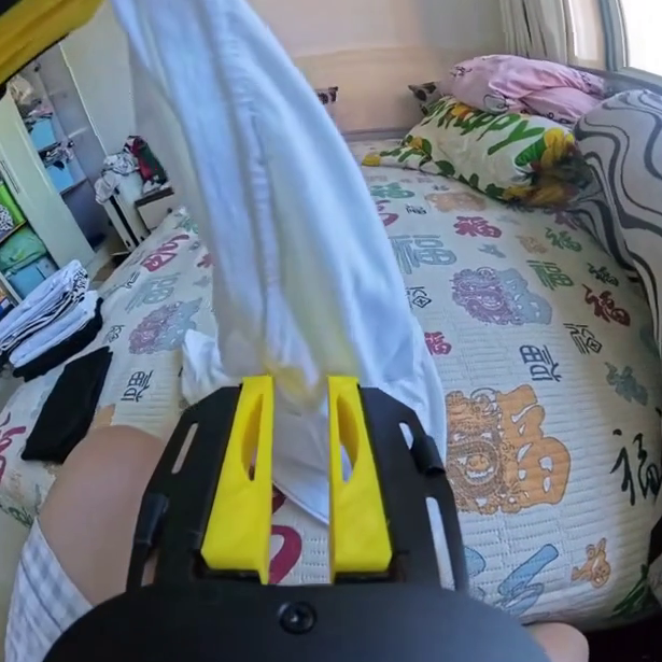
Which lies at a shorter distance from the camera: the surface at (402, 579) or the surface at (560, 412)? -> surface at (402, 579)
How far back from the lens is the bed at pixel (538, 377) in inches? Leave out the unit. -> 15.5
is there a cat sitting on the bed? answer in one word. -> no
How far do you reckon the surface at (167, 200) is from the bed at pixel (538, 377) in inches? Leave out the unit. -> 84.3
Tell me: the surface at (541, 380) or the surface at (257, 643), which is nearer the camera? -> surface at (257, 643)
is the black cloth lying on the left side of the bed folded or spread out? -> the black cloth is folded.
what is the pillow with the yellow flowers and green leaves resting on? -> it's resting on the bed.
